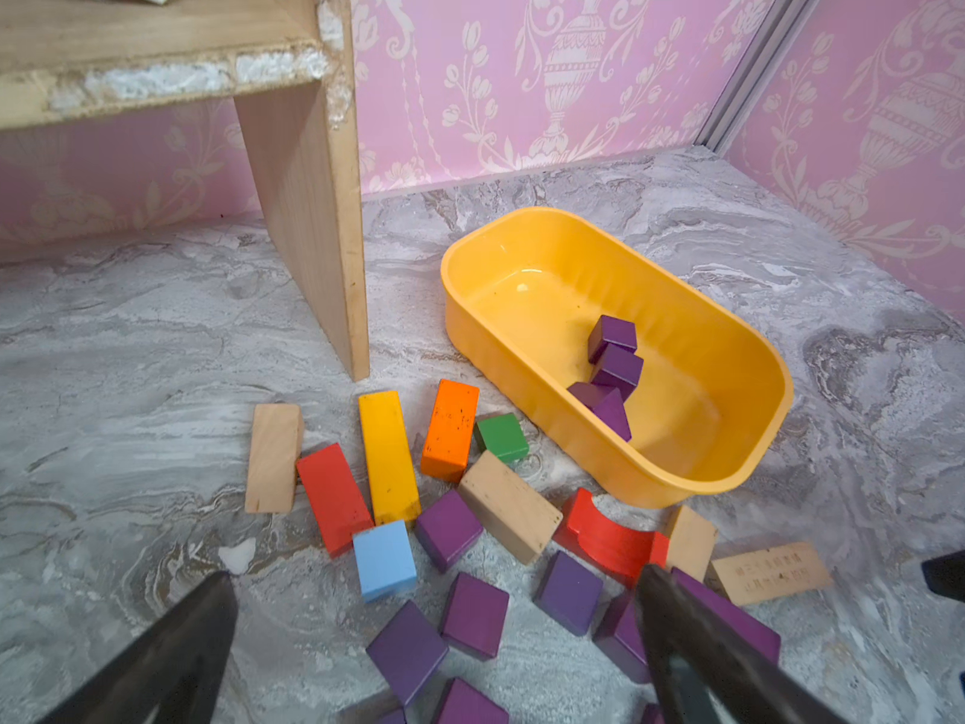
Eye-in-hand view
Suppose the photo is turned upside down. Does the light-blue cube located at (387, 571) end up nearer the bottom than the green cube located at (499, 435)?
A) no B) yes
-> A
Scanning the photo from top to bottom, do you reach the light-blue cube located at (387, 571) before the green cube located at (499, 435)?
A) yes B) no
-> B
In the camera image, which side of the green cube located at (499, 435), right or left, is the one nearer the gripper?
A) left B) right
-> A
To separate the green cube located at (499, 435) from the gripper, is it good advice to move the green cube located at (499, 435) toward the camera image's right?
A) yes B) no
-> A
